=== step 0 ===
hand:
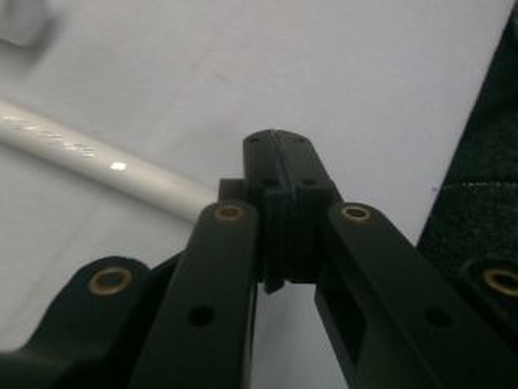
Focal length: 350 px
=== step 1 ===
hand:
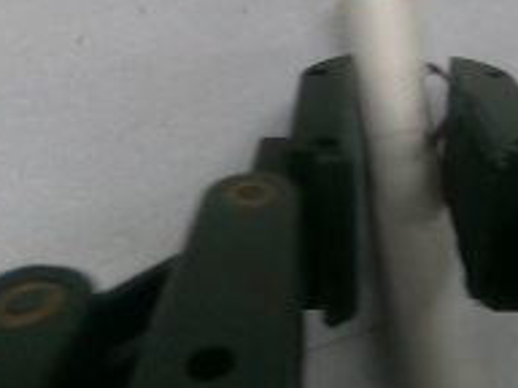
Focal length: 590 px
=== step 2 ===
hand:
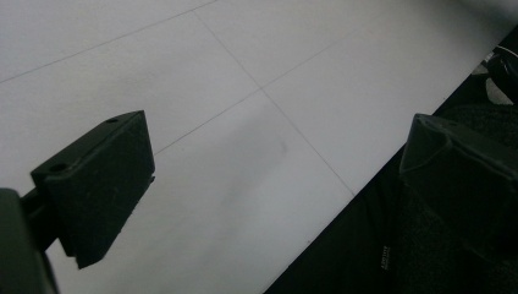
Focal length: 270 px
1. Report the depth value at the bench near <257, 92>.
207mm
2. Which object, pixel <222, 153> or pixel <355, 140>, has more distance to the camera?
Pixel <355, 140>
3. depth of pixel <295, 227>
174mm
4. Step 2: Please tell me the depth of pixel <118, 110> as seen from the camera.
175mm
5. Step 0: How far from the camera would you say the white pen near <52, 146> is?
121mm
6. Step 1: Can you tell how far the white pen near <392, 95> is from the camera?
94mm
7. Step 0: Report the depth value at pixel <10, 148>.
120mm
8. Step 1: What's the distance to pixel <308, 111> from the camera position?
86mm
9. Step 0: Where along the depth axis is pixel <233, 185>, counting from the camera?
90mm
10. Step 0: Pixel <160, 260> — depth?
119mm
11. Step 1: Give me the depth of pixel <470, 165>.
82mm
